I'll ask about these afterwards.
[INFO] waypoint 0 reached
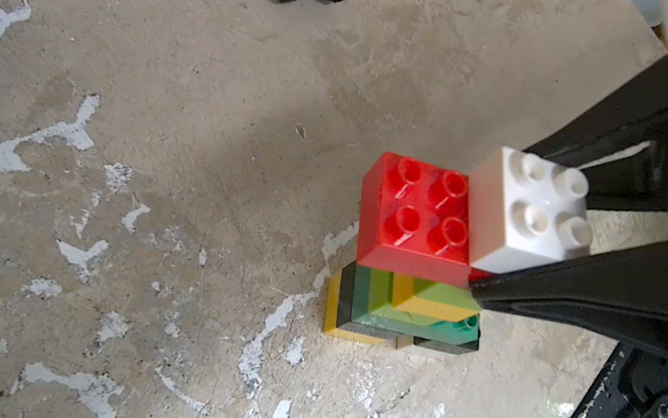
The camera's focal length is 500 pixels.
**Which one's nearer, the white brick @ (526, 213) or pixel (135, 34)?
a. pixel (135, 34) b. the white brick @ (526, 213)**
b

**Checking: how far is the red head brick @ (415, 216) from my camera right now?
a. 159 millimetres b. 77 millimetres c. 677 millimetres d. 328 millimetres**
a

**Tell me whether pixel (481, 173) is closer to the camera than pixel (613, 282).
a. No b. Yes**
a

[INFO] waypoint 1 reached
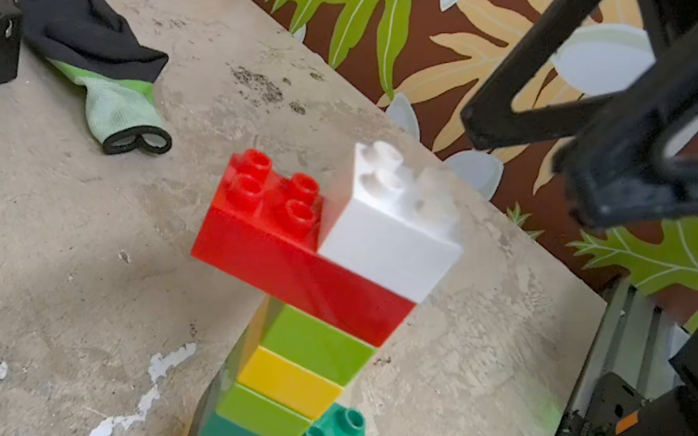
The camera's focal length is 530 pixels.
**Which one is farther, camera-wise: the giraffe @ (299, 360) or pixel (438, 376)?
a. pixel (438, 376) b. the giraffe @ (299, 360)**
a

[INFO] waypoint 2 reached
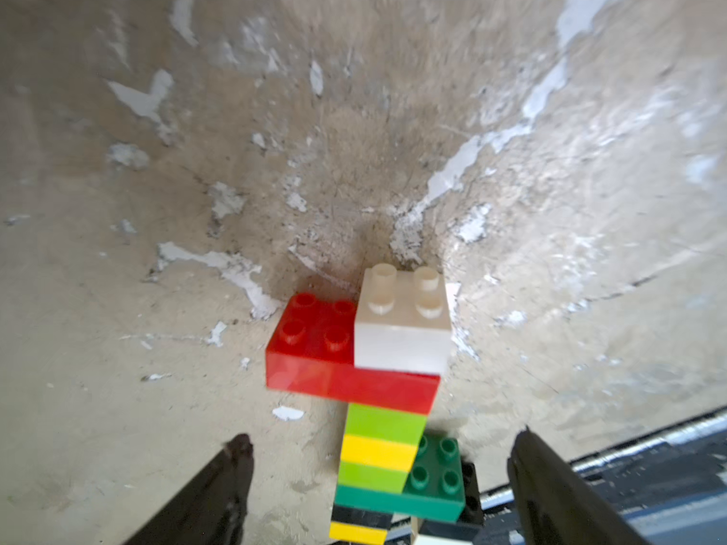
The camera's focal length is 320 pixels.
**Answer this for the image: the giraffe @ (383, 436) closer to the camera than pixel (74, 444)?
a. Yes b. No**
a

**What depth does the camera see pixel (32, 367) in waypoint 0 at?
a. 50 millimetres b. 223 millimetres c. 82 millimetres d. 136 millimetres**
b

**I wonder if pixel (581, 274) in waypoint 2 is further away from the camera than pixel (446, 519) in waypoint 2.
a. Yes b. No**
b

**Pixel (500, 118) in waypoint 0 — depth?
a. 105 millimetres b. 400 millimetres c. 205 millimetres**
b

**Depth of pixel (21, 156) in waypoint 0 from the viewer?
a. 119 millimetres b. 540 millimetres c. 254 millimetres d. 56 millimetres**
c

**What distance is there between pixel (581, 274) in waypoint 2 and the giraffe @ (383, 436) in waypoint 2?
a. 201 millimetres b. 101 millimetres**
b

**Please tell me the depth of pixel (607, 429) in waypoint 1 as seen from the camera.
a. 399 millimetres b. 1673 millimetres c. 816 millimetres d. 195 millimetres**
a

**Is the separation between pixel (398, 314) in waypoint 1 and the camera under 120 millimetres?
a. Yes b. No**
b

